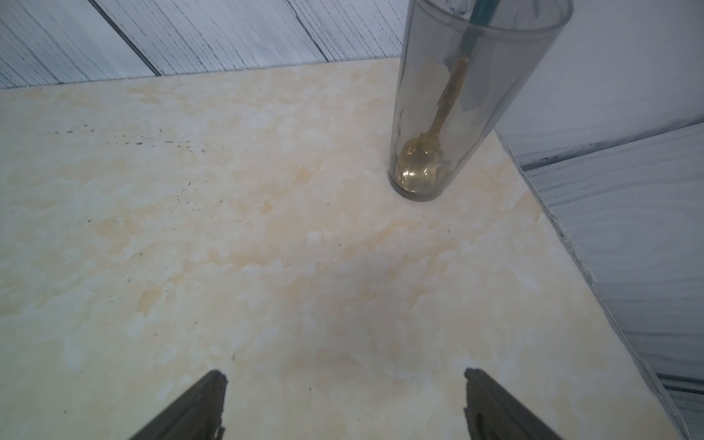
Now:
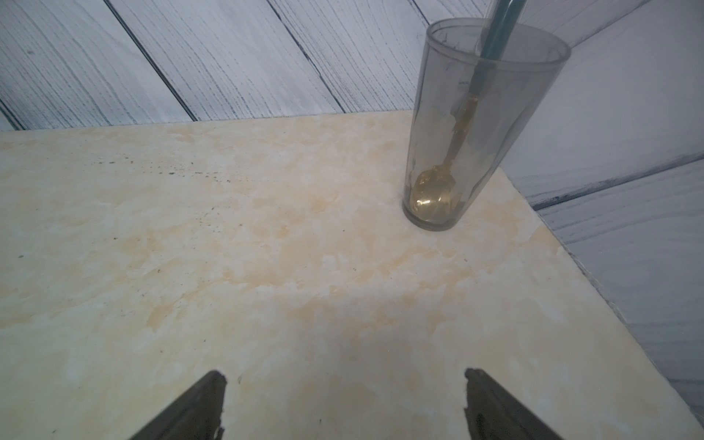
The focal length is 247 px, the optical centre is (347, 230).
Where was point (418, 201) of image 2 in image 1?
[403, 173]
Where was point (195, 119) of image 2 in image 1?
[157, 73]
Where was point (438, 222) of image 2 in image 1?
[424, 192]
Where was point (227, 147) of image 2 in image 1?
[198, 109]
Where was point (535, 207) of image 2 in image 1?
[524, 167]
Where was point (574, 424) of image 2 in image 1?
[534, 379]
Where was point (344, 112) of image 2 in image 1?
[327, 61]
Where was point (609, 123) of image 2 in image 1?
[611, 79]
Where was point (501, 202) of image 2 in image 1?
[490, 166]
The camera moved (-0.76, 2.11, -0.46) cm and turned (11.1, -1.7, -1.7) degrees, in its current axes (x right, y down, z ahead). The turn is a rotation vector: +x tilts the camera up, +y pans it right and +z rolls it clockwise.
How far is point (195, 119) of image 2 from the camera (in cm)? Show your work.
In image 1: (157, 73)
Lens distortion: small, but non-square pixels can throw off triangulation
Estimated depth ≈ 35.9 cm
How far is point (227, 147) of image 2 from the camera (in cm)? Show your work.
In image 1: (198, 109)
Lens distortion: small, but non-square pixels can throw off triangulation
Estimated depth ≈ 30.9 cm
